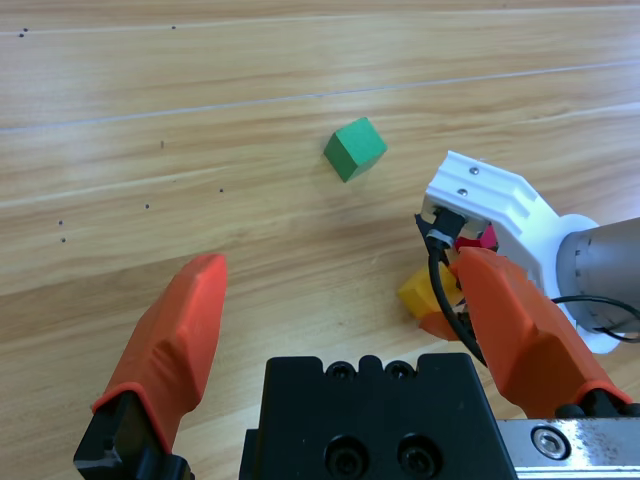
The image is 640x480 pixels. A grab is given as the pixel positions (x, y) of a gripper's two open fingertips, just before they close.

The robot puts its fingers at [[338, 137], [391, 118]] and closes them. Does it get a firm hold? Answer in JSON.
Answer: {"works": false, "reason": "finger_hits_object"}

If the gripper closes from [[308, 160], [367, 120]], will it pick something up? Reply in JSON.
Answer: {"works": true}

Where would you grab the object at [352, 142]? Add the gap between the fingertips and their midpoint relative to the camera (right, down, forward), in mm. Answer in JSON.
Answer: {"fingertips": [[324, 124], [374, 189]], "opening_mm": 86, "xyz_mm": [31, -88, 403]}

